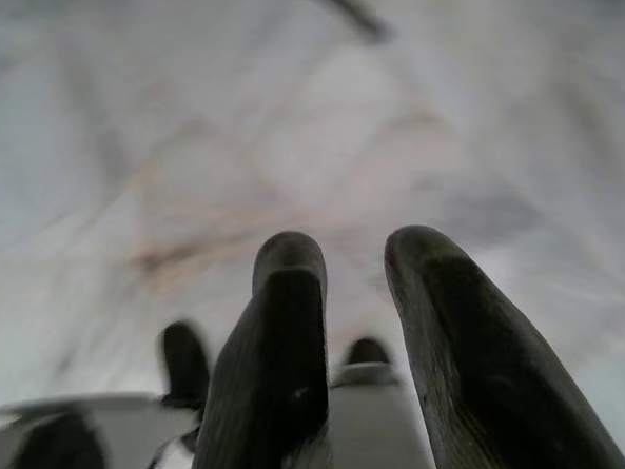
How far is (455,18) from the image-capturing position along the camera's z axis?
2.413ft

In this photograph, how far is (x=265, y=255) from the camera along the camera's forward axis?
0.274 ft

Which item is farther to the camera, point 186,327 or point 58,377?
point 58,377

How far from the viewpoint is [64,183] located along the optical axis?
30.22 inches

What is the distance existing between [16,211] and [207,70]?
43.5cm

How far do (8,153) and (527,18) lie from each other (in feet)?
3.237

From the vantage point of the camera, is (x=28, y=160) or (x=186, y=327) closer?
(x=186, y=327)

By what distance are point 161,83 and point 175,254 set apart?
13.14 inches

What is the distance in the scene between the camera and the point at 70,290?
2.292 ft

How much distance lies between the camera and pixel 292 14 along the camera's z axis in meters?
0.763

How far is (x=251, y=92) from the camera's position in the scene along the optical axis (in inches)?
29.62

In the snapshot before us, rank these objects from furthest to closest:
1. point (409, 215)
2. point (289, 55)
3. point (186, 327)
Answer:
point (289, 55)
point (409, 215)
point (186, 327)

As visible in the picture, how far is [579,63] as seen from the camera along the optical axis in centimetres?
74.7

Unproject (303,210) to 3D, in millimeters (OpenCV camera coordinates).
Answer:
(-16, -36, 660)

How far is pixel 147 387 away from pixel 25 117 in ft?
1.854

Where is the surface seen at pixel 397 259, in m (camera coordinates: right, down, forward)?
(0.018, 0.005, 0.089)

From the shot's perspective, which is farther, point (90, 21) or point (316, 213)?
point (90, 21)

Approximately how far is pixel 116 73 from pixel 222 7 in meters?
0.235

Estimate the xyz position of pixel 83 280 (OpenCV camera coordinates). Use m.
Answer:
(-0.380, 0.077, 0.698)

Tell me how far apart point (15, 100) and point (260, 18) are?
499mm

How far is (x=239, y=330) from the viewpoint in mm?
67

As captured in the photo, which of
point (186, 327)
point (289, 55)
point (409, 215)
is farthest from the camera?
point (289, 55)

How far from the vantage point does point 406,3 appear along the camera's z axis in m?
0.729
